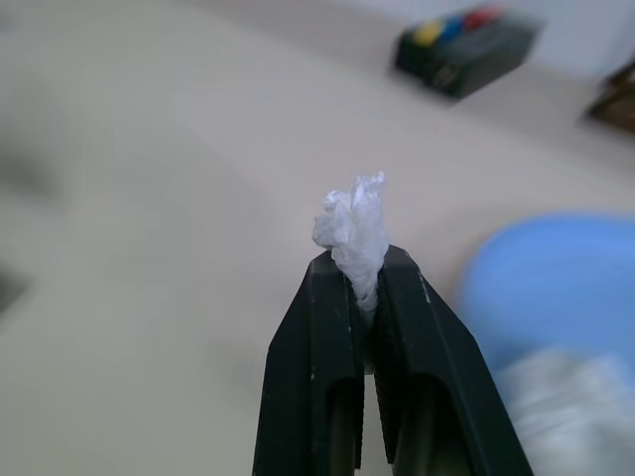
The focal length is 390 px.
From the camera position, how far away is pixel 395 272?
7.3 cm

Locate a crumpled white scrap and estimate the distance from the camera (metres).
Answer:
(353, 230), 0.077 metres

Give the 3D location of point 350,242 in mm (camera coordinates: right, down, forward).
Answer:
(7, 1, 76)

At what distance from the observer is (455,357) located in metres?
0.06

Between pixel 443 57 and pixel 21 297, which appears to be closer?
pixel 21 297

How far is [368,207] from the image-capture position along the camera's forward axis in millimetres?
78

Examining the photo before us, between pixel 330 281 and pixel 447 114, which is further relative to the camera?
pixel 447 114

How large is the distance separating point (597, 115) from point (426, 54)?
0.17 metres

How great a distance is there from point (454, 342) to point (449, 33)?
442mm

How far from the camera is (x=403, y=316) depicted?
65 millimetres

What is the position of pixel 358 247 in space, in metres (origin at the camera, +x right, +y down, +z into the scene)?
(0.009, 0.002, 0.075)

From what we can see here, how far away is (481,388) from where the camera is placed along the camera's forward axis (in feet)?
0.19

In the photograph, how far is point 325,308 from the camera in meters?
0.07

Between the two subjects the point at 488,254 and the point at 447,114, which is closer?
the point at 488,254

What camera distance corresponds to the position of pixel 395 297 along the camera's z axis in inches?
2.69

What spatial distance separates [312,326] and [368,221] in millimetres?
25

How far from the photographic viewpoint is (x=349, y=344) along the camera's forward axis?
0.06 metres

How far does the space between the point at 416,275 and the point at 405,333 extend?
0.01 meters
